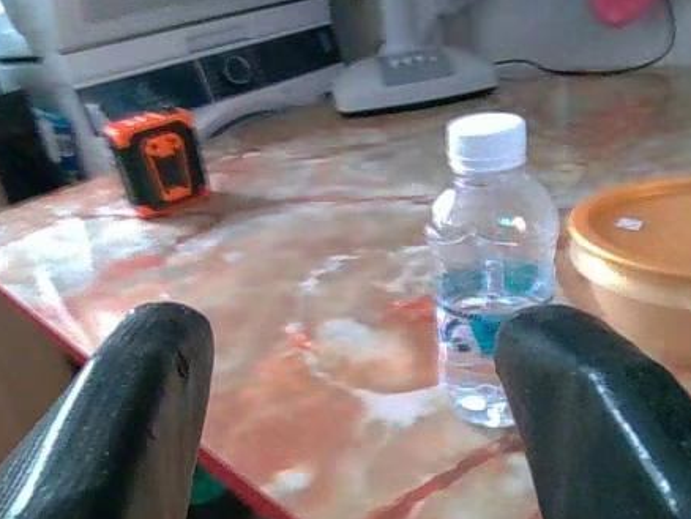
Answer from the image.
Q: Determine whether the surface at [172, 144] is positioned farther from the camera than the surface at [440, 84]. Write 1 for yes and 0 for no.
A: 0
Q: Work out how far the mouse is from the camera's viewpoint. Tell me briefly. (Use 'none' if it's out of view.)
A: none
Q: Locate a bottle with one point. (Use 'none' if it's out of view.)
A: [493, 257]
